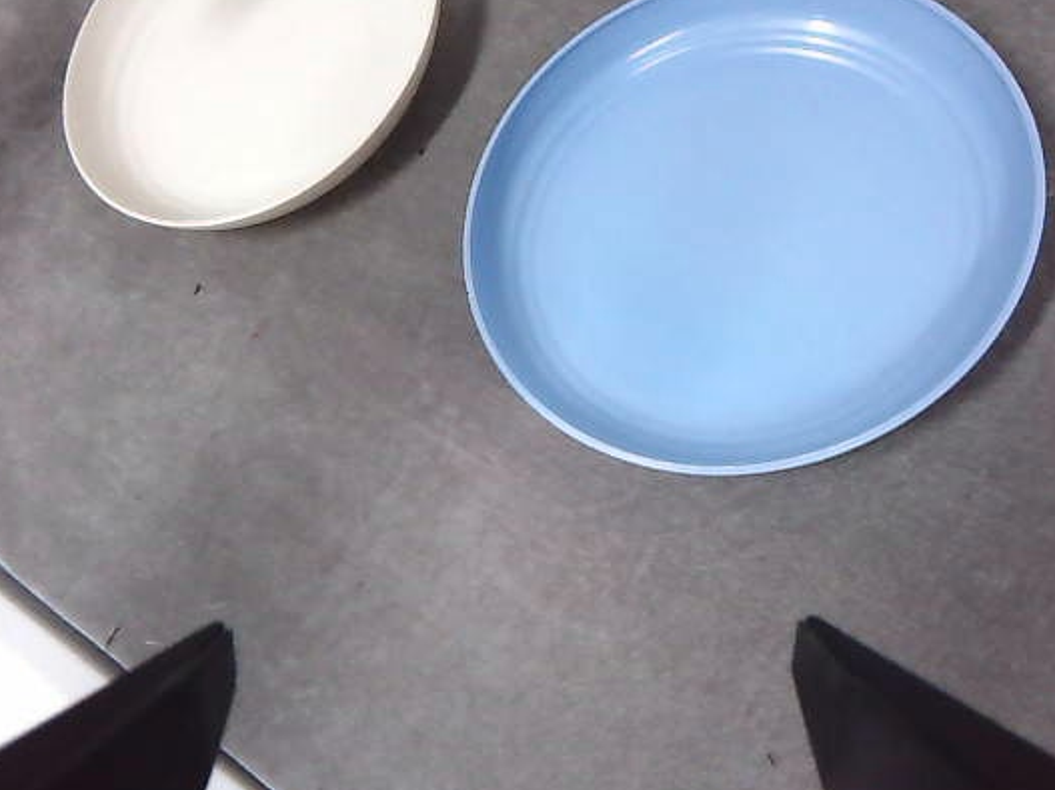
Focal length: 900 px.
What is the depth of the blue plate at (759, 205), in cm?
31.0
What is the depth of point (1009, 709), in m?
0.273
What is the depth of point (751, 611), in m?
0.303
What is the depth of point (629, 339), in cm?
34.0
